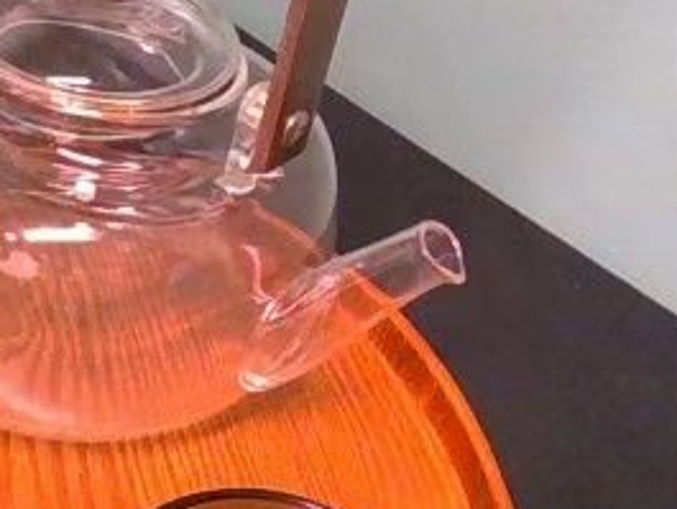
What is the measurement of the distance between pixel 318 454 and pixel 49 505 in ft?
0.257

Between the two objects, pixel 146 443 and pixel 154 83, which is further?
pixel 146 443

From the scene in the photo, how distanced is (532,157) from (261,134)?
0.225m

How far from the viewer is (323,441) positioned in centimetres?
29.1

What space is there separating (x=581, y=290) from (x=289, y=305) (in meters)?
0.180

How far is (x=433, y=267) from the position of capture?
23.1 cm

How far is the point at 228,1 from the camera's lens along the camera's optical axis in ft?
1.735

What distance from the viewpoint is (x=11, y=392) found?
24.7cm

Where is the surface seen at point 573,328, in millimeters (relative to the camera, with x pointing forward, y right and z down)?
(376, 84, 28)

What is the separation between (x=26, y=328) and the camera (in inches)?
9.44

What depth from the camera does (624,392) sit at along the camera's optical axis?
352 millimetres

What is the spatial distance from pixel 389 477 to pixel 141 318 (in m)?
0.090

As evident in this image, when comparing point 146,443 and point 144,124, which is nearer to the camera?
point 144,124

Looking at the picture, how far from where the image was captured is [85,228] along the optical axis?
23.5 cm

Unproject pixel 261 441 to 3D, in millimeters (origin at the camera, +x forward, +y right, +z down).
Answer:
(285, -22, 54)

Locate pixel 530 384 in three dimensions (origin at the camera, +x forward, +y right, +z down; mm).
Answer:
(342, 63, 44)

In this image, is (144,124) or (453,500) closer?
(144,124)

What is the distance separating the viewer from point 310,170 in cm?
26.8

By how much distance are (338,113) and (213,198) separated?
0.768 ft

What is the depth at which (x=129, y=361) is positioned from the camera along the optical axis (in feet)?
0.811

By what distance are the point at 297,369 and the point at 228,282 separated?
0.032m
